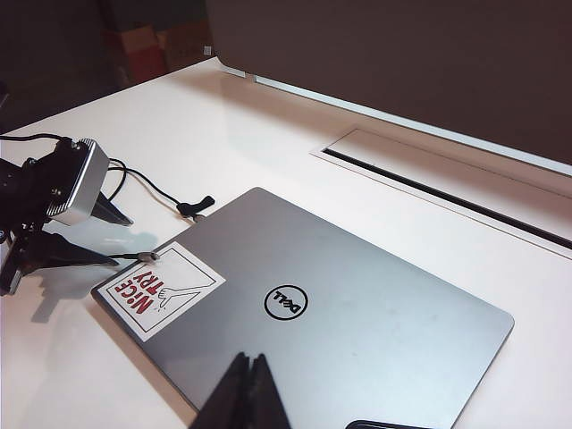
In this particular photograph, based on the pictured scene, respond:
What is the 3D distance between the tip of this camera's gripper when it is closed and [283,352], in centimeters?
24.8

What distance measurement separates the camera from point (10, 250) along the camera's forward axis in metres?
0.349

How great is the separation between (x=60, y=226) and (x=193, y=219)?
174 millimetres

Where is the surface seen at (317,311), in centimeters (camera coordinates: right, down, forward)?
(2.4, 8.7, 36.1)

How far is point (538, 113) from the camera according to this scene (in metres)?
0.501

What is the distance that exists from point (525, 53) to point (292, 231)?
339mm

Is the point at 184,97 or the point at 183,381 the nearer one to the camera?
the point at 183,381

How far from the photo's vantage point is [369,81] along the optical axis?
2.141 ft

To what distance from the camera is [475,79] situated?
53.1cm

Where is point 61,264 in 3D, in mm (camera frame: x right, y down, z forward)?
(-223, 50, 396)

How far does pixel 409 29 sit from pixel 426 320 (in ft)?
1.317

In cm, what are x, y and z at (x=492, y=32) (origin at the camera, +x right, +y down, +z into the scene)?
(23.7, -21.4, 48.3)

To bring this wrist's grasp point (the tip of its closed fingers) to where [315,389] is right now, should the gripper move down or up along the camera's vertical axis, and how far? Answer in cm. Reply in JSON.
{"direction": "down", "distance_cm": 9.5}

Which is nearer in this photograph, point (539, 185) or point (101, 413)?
point (101, 413)

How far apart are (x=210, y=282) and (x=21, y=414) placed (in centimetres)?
18.2

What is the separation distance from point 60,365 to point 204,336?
0.132 meters

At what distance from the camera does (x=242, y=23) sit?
780 mm

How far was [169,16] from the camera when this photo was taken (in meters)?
2.873

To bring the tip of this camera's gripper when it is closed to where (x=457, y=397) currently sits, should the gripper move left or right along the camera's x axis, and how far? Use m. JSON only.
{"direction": "right", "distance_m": 0.128}

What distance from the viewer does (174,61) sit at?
3.024 metres

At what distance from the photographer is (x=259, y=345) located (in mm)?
339

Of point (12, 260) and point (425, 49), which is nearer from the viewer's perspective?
point (12, 260)

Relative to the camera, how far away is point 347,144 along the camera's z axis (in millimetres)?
635

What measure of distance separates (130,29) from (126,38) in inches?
3.02

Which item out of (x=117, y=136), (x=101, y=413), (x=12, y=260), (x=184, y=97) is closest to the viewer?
(x=101, y=413)

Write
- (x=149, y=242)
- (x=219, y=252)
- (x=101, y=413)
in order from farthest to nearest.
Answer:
(x=149, y=242) > (x=219, y=252) > (x=101, y=413)

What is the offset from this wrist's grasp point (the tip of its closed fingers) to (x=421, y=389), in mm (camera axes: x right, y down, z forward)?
(105, 92, 204)
